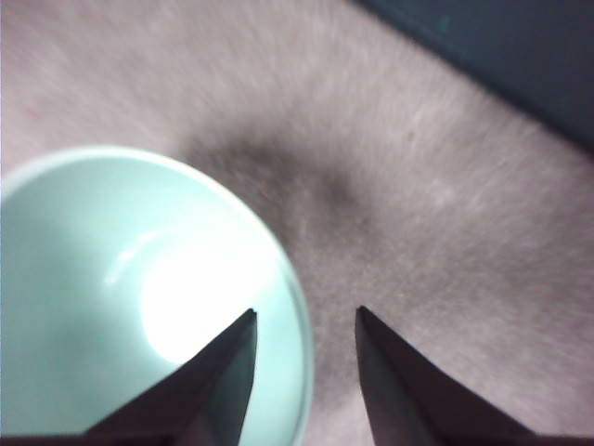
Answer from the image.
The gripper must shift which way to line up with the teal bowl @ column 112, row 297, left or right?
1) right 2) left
2

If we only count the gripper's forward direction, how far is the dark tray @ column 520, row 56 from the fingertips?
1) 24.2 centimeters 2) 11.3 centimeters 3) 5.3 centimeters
3

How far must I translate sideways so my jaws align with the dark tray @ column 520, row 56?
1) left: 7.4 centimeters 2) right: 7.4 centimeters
2

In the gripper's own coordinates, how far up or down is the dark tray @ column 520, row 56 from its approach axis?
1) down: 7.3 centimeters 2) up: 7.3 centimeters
2

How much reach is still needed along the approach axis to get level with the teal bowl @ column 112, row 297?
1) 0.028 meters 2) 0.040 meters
2

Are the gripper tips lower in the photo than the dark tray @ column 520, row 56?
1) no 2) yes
2

